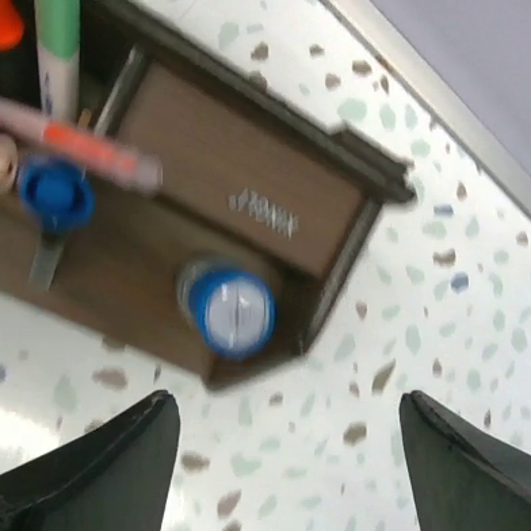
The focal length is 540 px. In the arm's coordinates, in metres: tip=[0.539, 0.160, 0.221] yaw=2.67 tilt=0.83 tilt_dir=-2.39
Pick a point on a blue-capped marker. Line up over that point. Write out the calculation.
Blue-capped marker: at (229, 304)
Where the gripper would land: (193, 338)
Error right in the picture: about -0.006 m, ignoring height (the point only appears right of the landing spot because of the viewpoint)
Error up in the picture: about 0.024 m
Picture right, in the arm's axes = (cos(yaw), sin(yaw)) = (cos(2.67), sin(2.67)) = (-0.891, 0.454)
Picture up, in the arm's axes = (-sin(yaw), cos(yaw)) = (-0.454, -0.891)
Move = error right * picture right + error up * picture up = -0.006 * (-0.891, 0.454) + 0.024 * (-0.454, -0.891) = (-0.006, -0.024) m
Target = tip + move = (0.539, 0.160) + (-0.006, -0.024) = (0.533, 0.136) m
Distance to move = sqrt((-0.006)^2 + (-0.024)^2) = 0.025 m
Lined up to begin with (within 0.02 m)? 0.025 >= 0.02, so no
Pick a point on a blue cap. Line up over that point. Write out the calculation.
Blue cap: at (54, 188)
Where the gripper would land: (193, 338)
Error right in the picture: about -0.058 m
Error up in the picture: about 0.055 m
Picture right, in the arm's axes = (cos(yaw), sin(yaw)) = (cos(2.67), sin(2.67)) = (-0.891, 0.454)
Picture up, in the arm's axes = (-sin(yaw), cos(yaw)) = (-0.454, -0.891)
Move = error right * picture right + error up * picture up = -0.058 * (-0.891, 0.454) + 0.055 * (-0.454, -0.891) = (0.027, -0.075) m
Target = tip + move = (0.539, 0.160) + (0.027, -0.075) = (0.566, 0.085) m
Distance to move = sqrt(0.027^2 + (-0.075)^2) = 0.080 m
Lined up to begin with (within 0.02 m)? 0.080 >= 0.02, so no
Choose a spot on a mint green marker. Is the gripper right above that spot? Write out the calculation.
Mint green marker: at (54, 80)
Where the gripper would land: (193, 338)
Error right in the picture: about -0.060 m
Error up in the picture: about 0.100 m
Picture right, in the arm's axes = (cos(yaw), sin(yaw)) = (cos(2.67), sin(2.67)) = (-0.891, 0.454)
Picture up, in the arm's axes = (-sin(yaw), cos(yaw)) = (-0.454, -0.891)
Move = error right * picture right + error up * picture up = -0.060 * (-0.891, 0.454) + 0.100 * (-0.454, -0.891) = (0.008, -0.116) m
Target = tip + move = (0.539, 0.160) + (0.008, -0.116) = (0.547, 0.044) m
Distance to move = sqrt(0.008^2 + (-0.116)^2) = 0.116 m
Lined up (within 0.02 m)? 0.116 >= 0.02, so no
